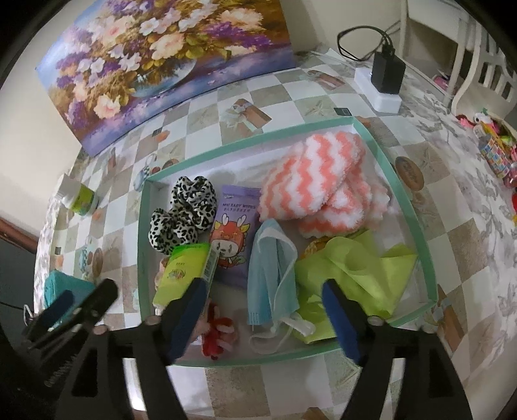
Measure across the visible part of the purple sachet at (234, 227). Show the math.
Actual span: about 10.1 cm
Endpoints: (224, 282), (243, 186)
Apparent span = sqrt((243 - 224)^2 + (282 - 186)^2) = 98 px
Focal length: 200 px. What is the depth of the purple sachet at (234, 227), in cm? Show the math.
Depth = focal length * actual span / apparent span = 200 * 10.1 / 98 = 20.6 cm
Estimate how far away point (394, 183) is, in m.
0.174
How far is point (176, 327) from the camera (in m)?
0.071
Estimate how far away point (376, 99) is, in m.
0.232
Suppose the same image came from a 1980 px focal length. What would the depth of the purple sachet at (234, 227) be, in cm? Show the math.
Depth = focal length * actual span / apparent span = 1980 * 10.1 / 98 = 204.1 cm
